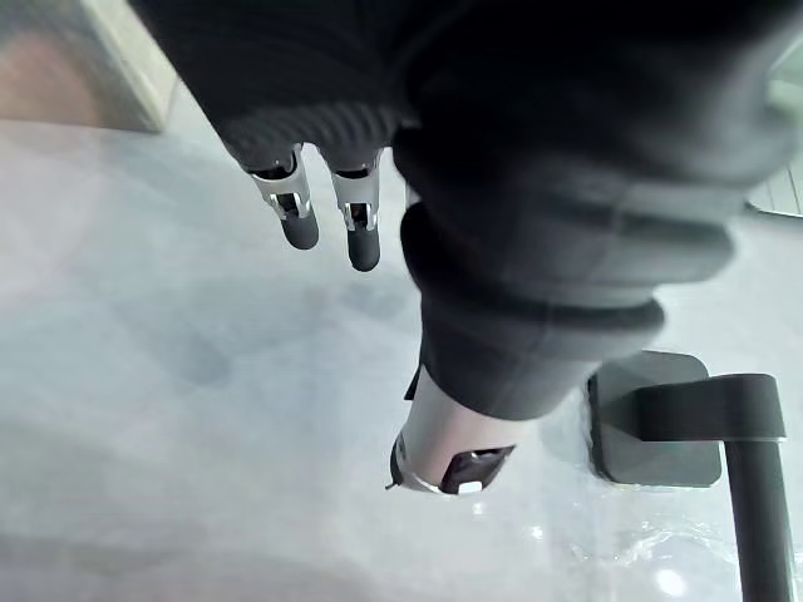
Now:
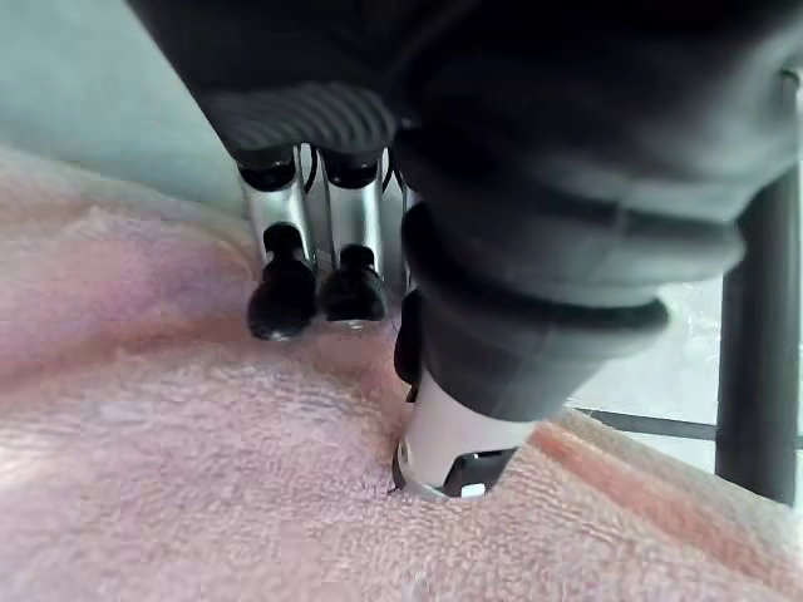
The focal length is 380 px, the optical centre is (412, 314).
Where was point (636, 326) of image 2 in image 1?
on the gripper
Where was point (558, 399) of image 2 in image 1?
on the gripper
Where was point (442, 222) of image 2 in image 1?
on the gripper
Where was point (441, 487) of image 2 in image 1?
moved
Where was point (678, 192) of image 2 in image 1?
on the gripper
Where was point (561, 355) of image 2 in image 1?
on the gripper
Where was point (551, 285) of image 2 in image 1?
on the gripper
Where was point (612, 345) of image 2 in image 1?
on the gripper
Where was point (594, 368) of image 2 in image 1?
on the gripper
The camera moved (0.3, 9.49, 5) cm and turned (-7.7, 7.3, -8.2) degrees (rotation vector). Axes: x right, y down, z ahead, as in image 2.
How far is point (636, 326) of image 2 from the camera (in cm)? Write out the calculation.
Same point in image 1: it moves with the camera, so can't triangulate
Depth by eye ≈ 6.5 cm
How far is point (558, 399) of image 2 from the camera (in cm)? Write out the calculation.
Same point in image 1: it moves with the camera, so can't triangulate
Depth by eye ≈ 8.2 cm
